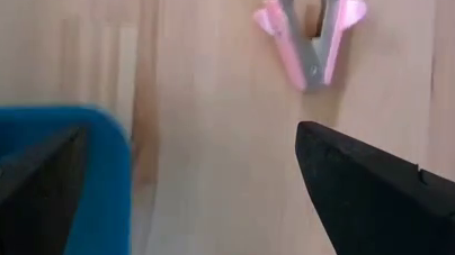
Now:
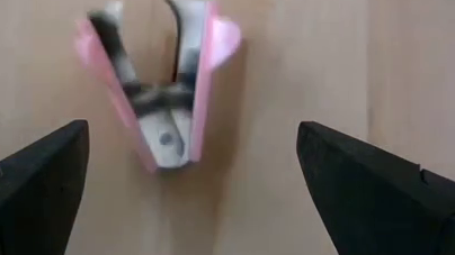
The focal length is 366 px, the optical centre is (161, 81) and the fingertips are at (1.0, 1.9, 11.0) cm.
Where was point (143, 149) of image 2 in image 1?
[296, 77]
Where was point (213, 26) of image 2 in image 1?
[347, 3]
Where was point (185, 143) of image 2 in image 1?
[321, 73]
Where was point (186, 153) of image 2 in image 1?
[322, 80]
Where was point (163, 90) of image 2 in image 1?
[308, 41]
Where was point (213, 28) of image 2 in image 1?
[346, 4]
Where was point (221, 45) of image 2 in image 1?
[352, 15]
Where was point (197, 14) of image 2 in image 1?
out of view
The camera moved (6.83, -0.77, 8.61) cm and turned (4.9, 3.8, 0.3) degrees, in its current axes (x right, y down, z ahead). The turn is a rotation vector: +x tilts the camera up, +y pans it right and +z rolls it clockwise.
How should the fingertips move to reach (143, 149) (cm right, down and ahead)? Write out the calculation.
In image 1: (296, 77)
Lens distortion: small
Corrected for the turn = (296, 77) rotated by (-4.9, -3.8, -0.3) degrees = (269, 107)
Shift in x = 269 - 143 = 126 px
Pixels from centre = 269 - 161 = 108 px
Depth = (focal length * move right - pixels from centre * move ahead) / shift = (366 * 6.83 - 108 * 8.61) / 126 = (2499.78 - 929.88) / 126 = 1569.9 / 126 = 12.5 cm
Right of the camera = (x - centre x) * depth / focal length = (143 - 161) * 12.5 / 366 = -0.6 cm
Down from the camera = (y - centre y) * depth / focal length = (149 - 81) * 12.5 / 366 = 2.3 cm
From the fingertips = (right, down, depth) - fingertips = (-0.6, 2.3, 12.5) - (1.0, 1.9, 11.0) = (-1.6, 0.4, 1.5) cm
Is that point where the fingertips would close? maybe
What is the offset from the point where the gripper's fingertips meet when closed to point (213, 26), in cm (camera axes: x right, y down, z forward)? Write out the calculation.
In image 1: (347, 3)
Lens distortion: small
Corrected for the turn = (347, 3) rotated by (-4.9, -3.8, -0.3) degrees = (315, 36)
Shift in x = 315 - 213 = 102 px
Pixels from centre = 315 - 161 = 154 px
Depth = (focal length * move right - pixels from centre * move ahead) / shift = (366 * 6.83 - 154 * 8.61) / 102 = (2499.78 - 1325.94) / 102 = 1173.84 / 102 = 11.5 cm
Right of the camera = (x - centre x) * depth / focal length = (213 - 161) * 11.5 / 366 = 1.6 cm
Down from the camera = (y - centre y) * depth / focal length = (26 - 81) * 11.5 / 366 = -1.7 cm
From the fingertips = (right, down, depth) - fingertips = (1.6, -1.7, 11.5) - (1.0, 1.9, 11.0) = (0.6, -3.6, 0.5) cm
Is that point where the fingertips would close? no
